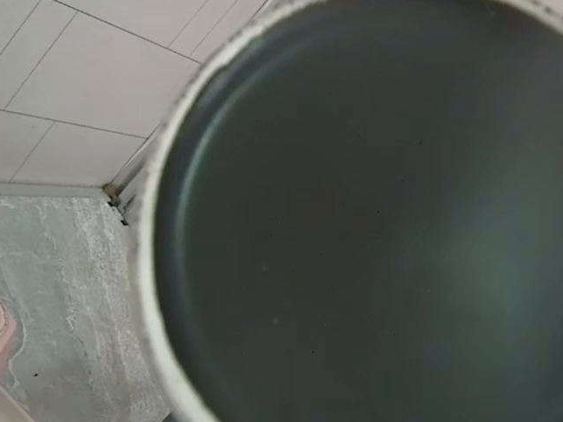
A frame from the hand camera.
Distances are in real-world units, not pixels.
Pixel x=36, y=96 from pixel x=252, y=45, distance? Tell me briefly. 599 millimeters
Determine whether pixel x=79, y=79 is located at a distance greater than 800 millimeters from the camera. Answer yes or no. No.
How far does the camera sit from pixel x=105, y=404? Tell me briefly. About 553 millimeters from the camera.
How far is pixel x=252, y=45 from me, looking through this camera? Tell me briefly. Close to 81 millimeters.
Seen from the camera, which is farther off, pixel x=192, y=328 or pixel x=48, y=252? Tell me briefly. Pixel x=48, y=252, I'd say.
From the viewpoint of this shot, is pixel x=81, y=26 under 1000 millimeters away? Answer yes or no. Yes.
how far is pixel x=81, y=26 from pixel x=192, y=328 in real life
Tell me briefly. Roughly 575 millimeters in a straight line.
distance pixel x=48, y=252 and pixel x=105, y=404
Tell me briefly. 167 millimeters or so.
